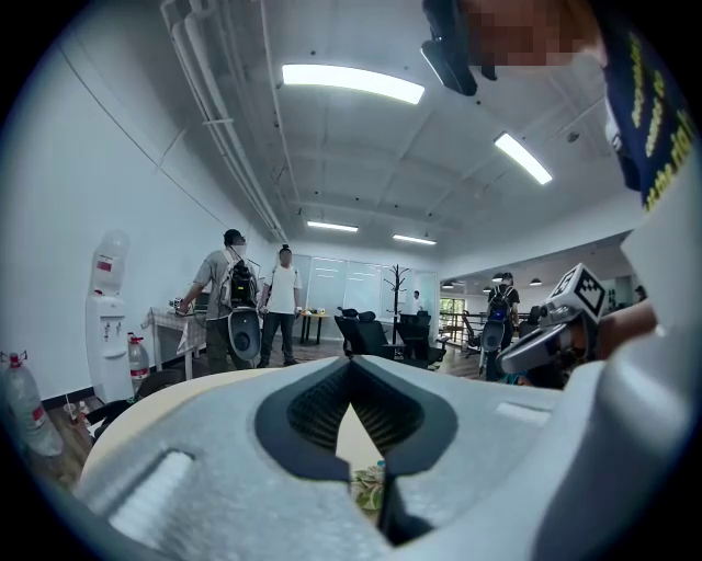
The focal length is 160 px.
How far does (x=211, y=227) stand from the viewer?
201.0cm

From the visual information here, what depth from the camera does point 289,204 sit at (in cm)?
412.2

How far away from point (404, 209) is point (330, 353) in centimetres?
408.1

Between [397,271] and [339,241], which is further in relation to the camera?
[339,241]

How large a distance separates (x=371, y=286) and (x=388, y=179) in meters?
2.96

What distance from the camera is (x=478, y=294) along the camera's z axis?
539.4 centimetres

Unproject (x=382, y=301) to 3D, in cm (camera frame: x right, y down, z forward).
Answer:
(96.7, 74.2, 492.5)

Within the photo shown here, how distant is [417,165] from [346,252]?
9.870 feet

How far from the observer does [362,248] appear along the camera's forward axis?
5.08 meters

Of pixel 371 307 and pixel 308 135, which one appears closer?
pixel 308 135

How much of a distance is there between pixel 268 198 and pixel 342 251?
2.52 m

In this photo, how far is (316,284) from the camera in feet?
15.45

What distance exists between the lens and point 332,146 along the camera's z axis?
2530 mm

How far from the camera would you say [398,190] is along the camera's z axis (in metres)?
3.57

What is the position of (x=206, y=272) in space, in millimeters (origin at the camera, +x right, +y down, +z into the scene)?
(-1220, -43, 1155)

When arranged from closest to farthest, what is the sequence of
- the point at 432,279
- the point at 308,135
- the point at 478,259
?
1. the point at 308,135
2. the point at 478,259
3. the point at 432,279

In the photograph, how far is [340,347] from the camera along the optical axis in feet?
12.18

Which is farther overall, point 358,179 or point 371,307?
point 371,307

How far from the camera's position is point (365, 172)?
3.13m

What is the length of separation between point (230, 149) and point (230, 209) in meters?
1.24

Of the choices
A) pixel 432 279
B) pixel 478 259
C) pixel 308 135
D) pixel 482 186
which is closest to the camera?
pixel 308 135

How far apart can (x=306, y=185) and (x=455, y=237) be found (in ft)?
15.58

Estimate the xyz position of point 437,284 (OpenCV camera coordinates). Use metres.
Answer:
(2.956, 0.237, 5.270)
